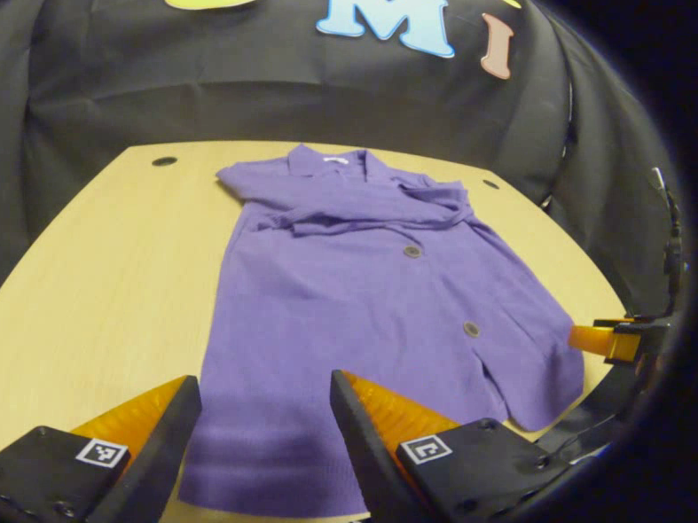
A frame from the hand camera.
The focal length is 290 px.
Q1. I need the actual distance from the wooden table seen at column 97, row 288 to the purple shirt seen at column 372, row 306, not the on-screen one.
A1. Just about 30.7 cm.

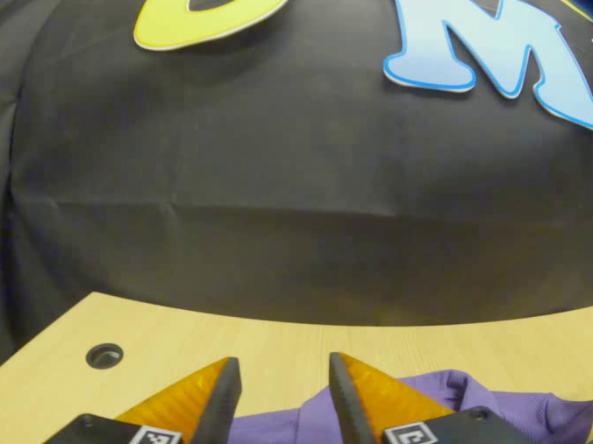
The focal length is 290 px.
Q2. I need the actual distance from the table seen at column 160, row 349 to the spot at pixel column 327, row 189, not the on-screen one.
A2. Just about 32.7 cm.

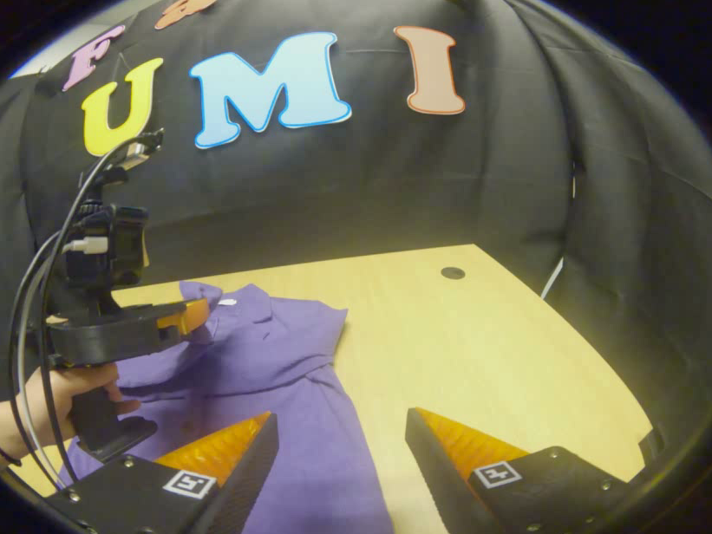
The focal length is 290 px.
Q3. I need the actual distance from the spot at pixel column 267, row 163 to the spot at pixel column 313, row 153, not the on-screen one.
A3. Just about 10.1 cm.

